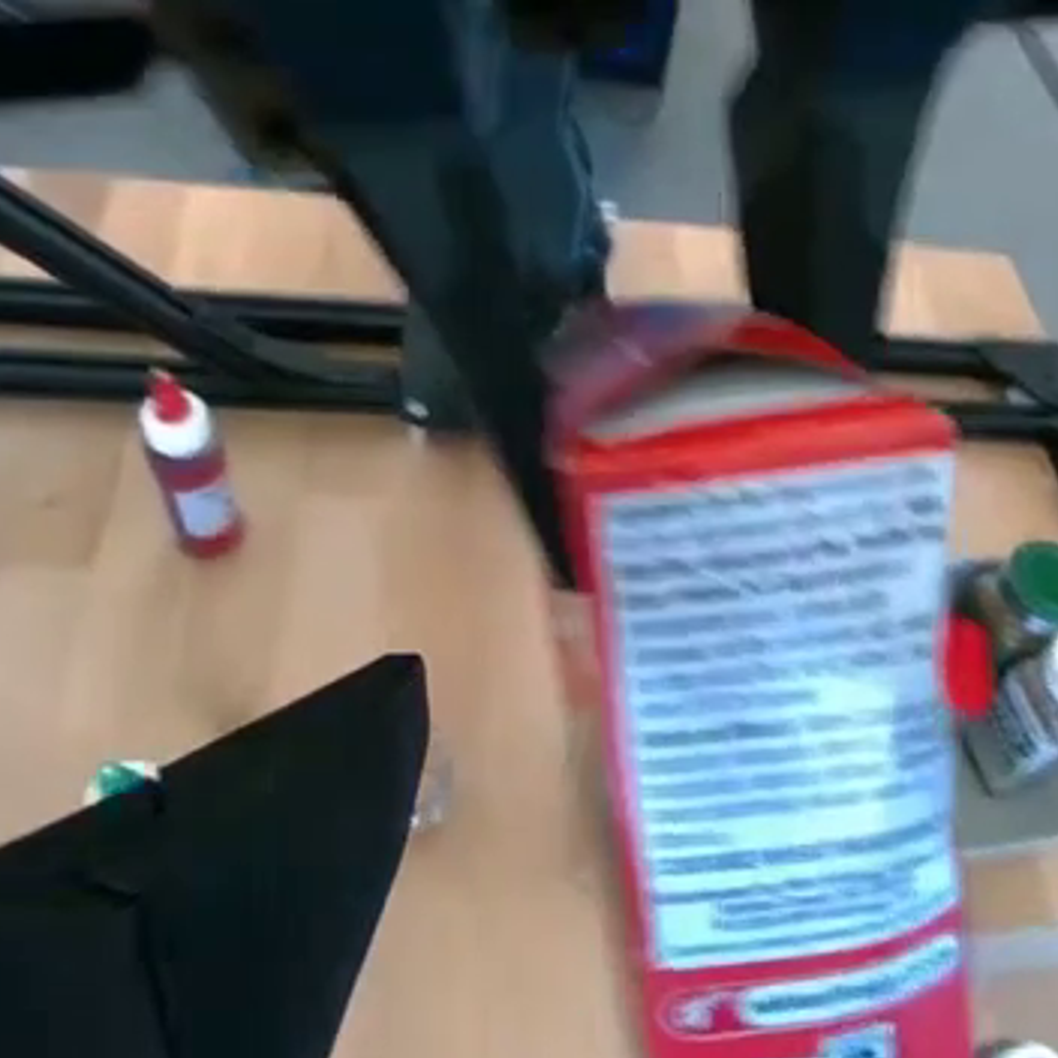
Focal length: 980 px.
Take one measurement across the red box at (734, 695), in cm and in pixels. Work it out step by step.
Actual size ~ 3.7 cm
Opposite edges: (600, 699), (940, 689)
Size in pixels = sqrt((940 - 600)**2 + (699 - 689)**2) = 340 px
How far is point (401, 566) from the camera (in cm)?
52.1
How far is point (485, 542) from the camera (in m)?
0.54
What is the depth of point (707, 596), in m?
0.10
